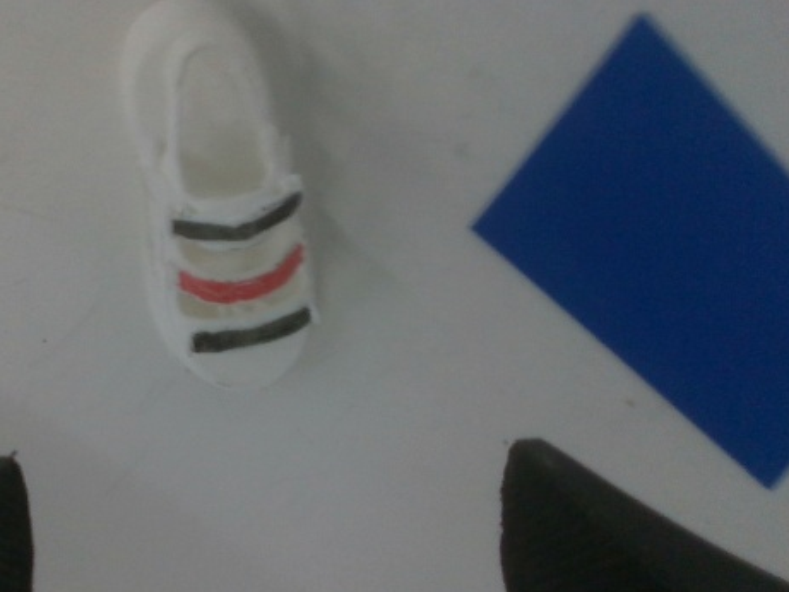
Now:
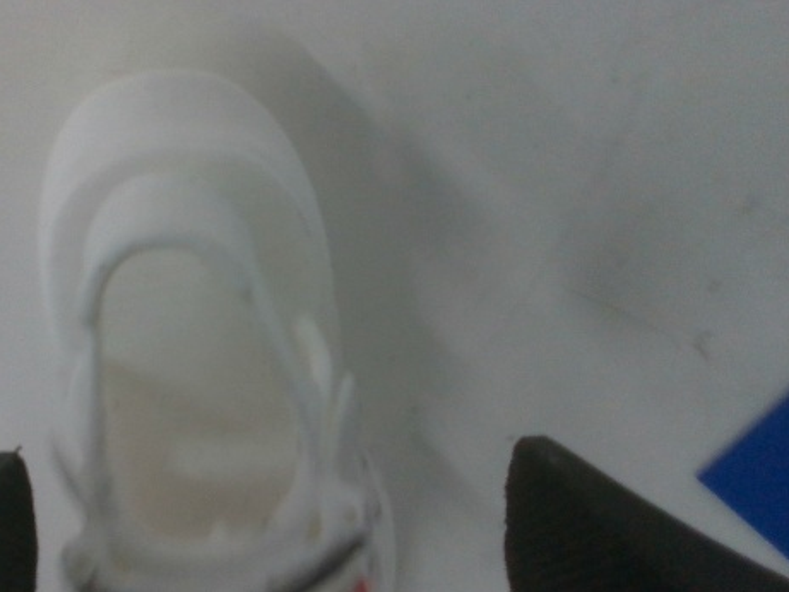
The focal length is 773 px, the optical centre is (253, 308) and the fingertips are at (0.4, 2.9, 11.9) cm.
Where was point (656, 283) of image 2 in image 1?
[433, 115]
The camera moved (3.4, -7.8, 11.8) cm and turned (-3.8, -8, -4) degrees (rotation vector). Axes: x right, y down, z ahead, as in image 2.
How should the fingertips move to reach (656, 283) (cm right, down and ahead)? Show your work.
In image 1: (433, 115)
Lens distortion: small
With the camera's turn undone = (433, 115) rotated by (3.8, 8, 4) degrees = (572, 67)
Parallax in y = 67 - 283 = -216 px
Pixels from centre = 67 - 308 = -241 px
Depth = (focal length * move down - pixels from centre * move ahead) / parallax = (773 * (-7.8) - (-241) * 11.8) / (-216) = (-6029.4 - (-2843.8)) / (-216) = -3185.6 / (-216) = 14.7 cm
Right of the camera = (x - centre x) * depth / focal length = (656 - 253) * 14.7 / 773 = 7.7 cm
Down from the camera = (y - centre y) * depth / focal length = (283 - 308) * 14.7 / 773 = -0.5 cm
From the fingertips = (right, down, depth) - fingertips = (7.7, -0.5, 14.7) - (0.4, 2.9, 11.9) = (7.3, -3.4, 2.8) cm
Between the fingers? no
